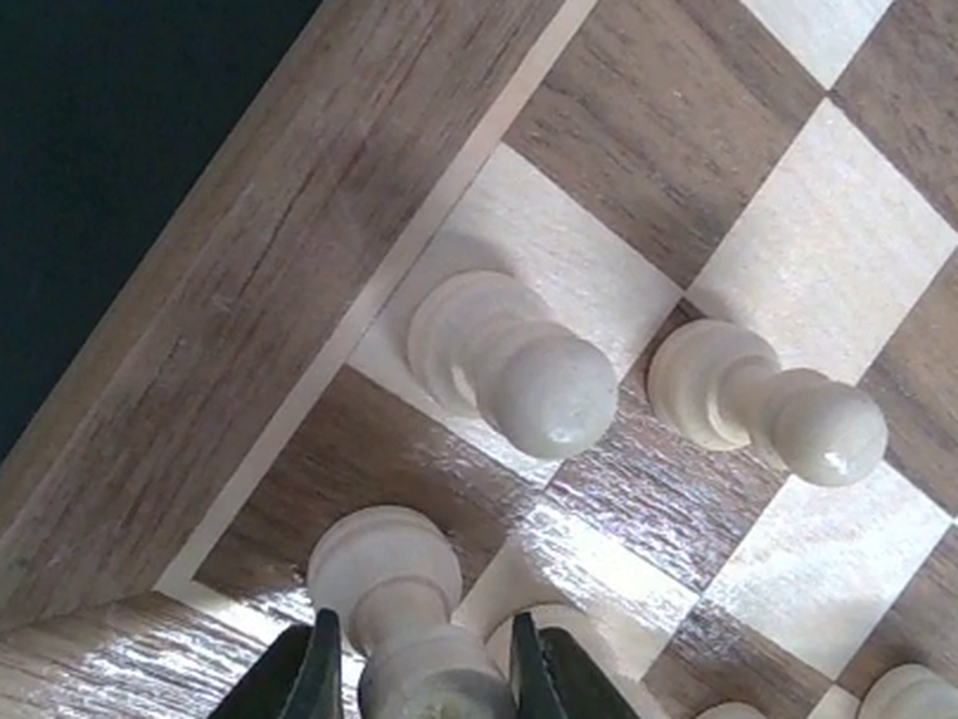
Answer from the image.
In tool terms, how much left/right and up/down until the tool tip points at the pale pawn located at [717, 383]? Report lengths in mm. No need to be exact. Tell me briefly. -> 33 mm right and 22 mm up in the tool frame.
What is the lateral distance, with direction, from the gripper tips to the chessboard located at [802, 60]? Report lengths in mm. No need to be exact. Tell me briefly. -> Should be 44 mm right.
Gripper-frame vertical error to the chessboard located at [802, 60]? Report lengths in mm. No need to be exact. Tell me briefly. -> Roughly 55 mm up.
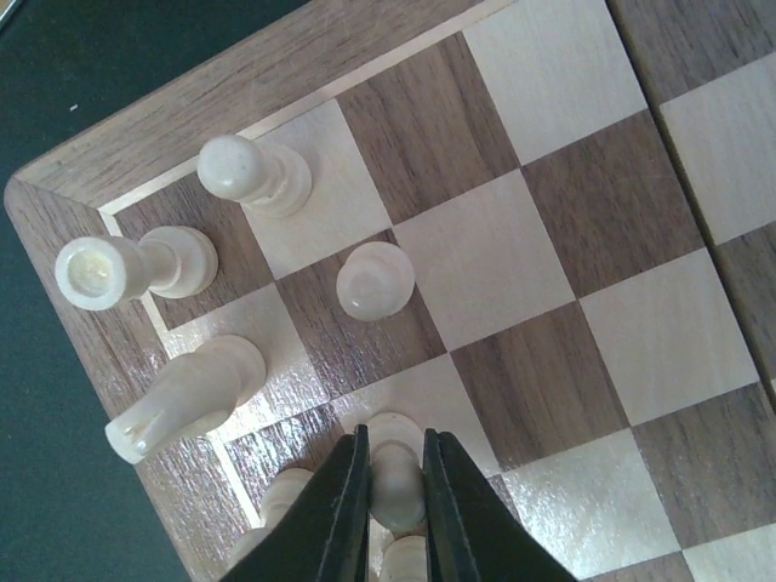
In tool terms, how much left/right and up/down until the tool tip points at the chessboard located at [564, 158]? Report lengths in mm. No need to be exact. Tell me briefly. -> 34 mm right and 54 mm up in the tool frame.
